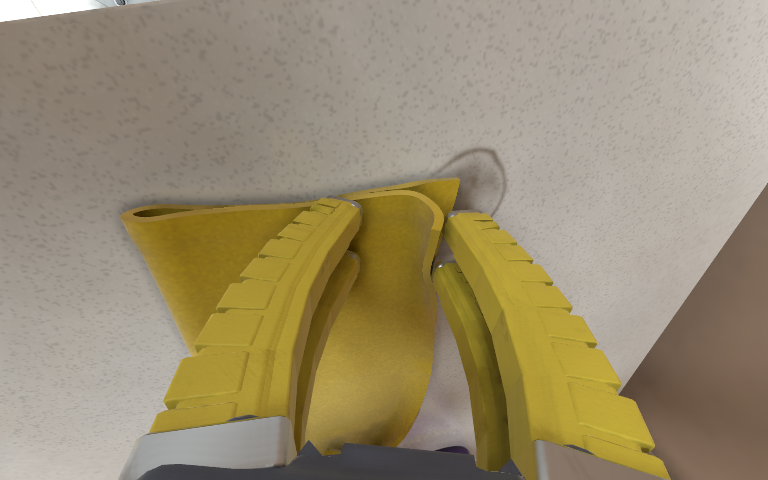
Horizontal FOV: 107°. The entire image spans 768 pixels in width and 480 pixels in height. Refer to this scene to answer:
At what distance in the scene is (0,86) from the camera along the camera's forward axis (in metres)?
0.101

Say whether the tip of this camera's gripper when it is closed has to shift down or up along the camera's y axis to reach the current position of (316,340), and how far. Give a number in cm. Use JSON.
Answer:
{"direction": "down", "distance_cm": 3.3}

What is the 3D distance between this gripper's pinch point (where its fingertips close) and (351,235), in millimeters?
29

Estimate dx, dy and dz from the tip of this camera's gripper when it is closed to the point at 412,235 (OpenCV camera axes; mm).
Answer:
(8, -6, 16)

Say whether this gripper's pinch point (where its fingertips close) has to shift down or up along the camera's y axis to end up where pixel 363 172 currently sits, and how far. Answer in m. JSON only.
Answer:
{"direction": "up", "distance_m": 0.039}

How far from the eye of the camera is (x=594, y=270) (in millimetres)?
245

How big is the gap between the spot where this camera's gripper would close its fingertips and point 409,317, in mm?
81

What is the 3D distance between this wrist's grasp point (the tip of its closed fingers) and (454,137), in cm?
6.4

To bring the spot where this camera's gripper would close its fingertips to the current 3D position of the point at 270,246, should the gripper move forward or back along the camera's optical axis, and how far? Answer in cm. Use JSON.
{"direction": "back", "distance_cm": 4.7}

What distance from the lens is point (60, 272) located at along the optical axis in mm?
141

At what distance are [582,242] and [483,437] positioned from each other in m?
0.191

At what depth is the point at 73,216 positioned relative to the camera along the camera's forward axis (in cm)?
12.9

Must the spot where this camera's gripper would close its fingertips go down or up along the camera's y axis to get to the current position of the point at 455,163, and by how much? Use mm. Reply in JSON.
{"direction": "up", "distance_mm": 46}

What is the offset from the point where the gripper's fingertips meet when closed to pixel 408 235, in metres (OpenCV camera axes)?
(0.006, -0.006, 0.018)

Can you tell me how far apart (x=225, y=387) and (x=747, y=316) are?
49.0 centimetres

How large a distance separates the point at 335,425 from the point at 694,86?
0.362m

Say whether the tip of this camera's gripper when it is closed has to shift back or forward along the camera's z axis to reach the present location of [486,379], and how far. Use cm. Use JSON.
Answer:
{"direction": "back", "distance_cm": 4.8}

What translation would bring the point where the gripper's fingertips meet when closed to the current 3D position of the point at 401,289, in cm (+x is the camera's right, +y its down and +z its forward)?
(0.4, 2.9, 4.4)

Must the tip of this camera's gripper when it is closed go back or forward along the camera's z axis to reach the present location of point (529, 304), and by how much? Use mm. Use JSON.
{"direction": "back", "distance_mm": 60}

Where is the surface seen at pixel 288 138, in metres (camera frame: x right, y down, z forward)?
(-0.044, -0.047, 0.132)
